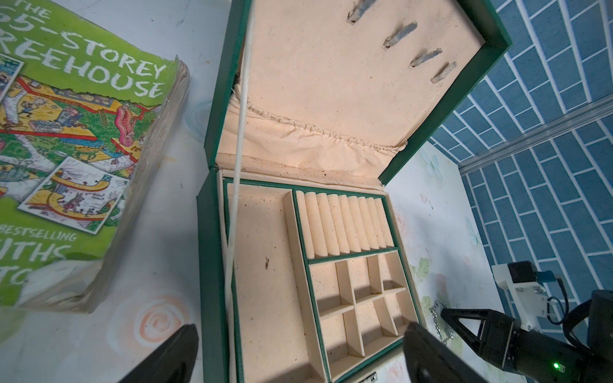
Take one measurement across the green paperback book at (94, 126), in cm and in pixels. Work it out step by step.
True span ≈ 20.4 cm
Edges: (94, 24), (94, 308)
Span in pixels = 308 - 24 = 284 px
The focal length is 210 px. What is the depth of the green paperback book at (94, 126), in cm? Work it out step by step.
Distance = focal length × true span / span in pixels = 210 × 20.4 / 284 = 15.1 cm
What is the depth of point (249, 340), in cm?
15.0
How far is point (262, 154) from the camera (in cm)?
18.8
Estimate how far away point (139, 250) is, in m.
0.168
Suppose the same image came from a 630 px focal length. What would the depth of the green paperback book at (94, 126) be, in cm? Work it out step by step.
Distance = focal length × true span / span in pixels = 630 × 20.4 / 284 = 45.3 cm
